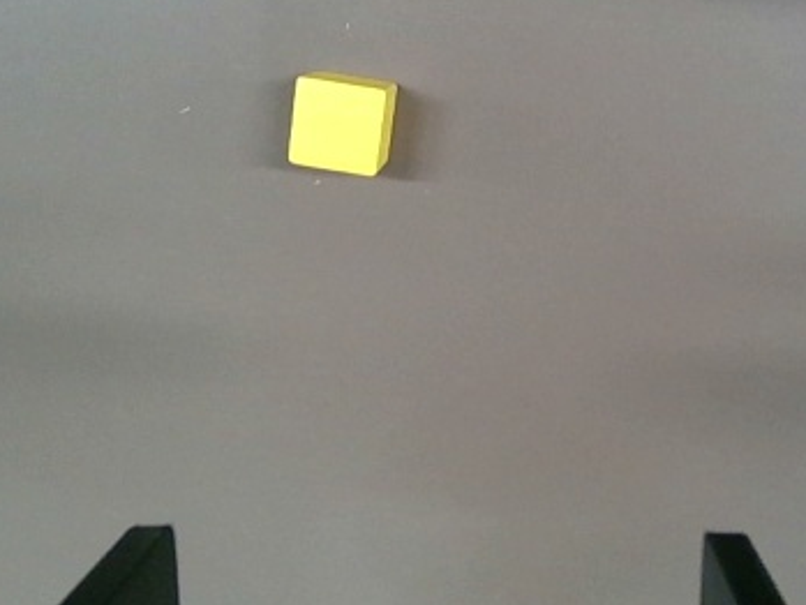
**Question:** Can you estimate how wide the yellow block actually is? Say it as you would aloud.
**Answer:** five centimetres

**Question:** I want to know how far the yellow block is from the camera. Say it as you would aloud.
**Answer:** forty-nine centimetres

